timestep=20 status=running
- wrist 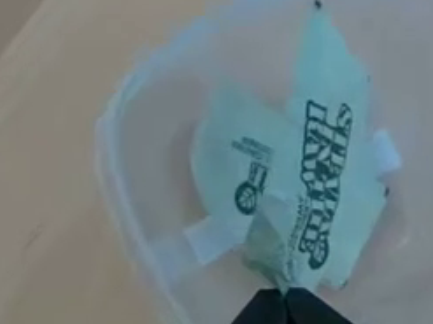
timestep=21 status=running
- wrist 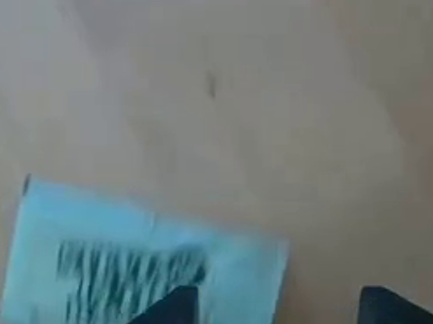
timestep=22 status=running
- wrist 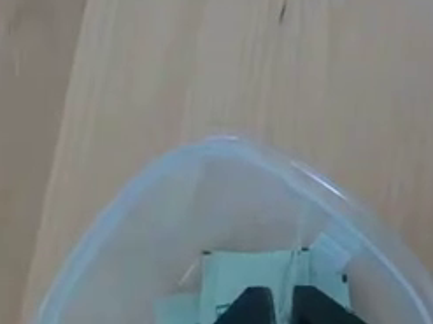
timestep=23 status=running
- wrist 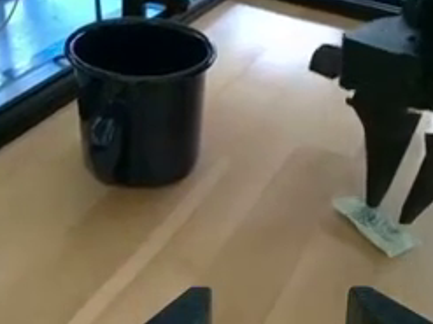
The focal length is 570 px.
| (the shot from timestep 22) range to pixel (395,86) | 0.176 metres |
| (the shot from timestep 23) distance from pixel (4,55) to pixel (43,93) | 2.115 metres |
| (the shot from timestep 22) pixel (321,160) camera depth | 0.179 metres |
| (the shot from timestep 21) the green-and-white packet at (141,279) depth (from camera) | 0.123 metres |
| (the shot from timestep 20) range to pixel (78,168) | 0.159 metres |
